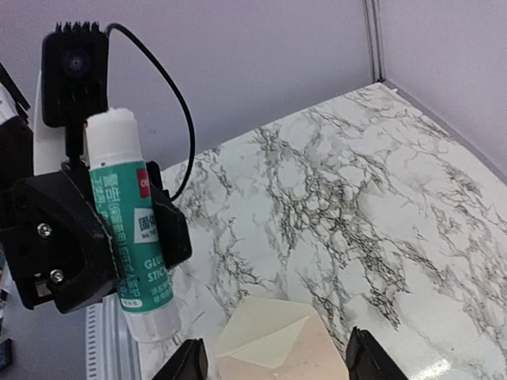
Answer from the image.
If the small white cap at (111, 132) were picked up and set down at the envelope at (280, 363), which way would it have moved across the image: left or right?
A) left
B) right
B
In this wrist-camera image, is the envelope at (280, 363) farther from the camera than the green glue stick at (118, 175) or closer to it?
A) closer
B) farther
B
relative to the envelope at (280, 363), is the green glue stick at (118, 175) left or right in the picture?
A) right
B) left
B
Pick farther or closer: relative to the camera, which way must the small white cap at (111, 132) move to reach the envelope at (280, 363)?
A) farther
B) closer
A
